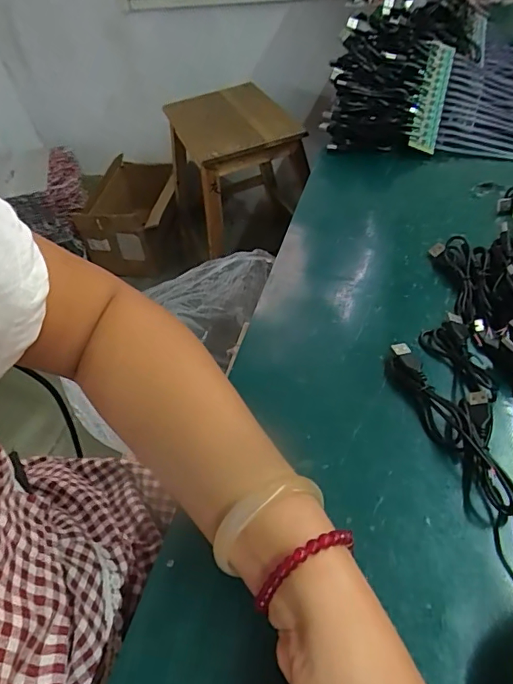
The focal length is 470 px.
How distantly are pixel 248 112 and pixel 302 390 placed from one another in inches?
39.91

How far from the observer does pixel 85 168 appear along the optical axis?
67.83 inches

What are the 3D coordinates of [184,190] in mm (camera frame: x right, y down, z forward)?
(-212, -447, 1395)

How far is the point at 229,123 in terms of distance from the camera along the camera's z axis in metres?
1.196

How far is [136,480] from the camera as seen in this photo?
0.445 m

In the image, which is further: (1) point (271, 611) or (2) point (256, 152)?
(2) point (256, 152)

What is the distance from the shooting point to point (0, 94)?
155.4 cm

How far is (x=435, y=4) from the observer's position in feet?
1.917

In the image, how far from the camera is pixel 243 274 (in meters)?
0.676

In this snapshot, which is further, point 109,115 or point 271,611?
point 109,115

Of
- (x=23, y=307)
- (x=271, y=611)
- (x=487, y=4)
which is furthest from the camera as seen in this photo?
(x=487, y=4)

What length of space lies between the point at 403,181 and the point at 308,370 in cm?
30.5

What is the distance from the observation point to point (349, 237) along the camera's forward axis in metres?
0.477

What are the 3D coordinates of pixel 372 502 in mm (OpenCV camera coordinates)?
(72, 100, 296)

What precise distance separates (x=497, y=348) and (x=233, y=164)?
848 millimetres

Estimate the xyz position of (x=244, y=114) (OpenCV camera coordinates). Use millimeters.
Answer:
(-31, -567, 1178)

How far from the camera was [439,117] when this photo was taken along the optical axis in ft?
1.843

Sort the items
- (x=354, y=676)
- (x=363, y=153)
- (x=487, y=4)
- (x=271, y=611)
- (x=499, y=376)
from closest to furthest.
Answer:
(x=354, y=676)
(x=271, y=611)
(x=499, y=376)
(x=363, y=153)
(x=487, y=4)

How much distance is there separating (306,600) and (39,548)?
16.5 centimetres

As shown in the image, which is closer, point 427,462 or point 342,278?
point 427,462

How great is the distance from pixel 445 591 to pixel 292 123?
41.71 inches

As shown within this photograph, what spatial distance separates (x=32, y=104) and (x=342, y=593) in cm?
185.3

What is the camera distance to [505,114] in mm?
590
